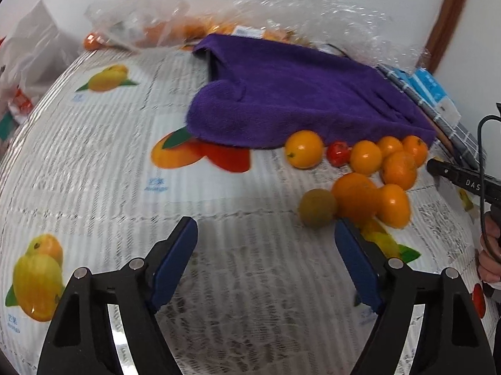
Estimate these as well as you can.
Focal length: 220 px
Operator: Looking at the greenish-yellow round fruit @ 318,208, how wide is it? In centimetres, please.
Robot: 2.8 centimetres
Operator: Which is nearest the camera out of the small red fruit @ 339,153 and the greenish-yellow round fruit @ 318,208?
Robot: the greenish-yellow round fruit
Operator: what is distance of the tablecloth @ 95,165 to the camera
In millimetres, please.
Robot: 130 millimetres
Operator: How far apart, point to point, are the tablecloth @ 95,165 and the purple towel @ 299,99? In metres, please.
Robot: 0.229 metres
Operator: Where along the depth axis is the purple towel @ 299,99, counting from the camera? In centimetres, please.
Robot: 25.6 centimetres
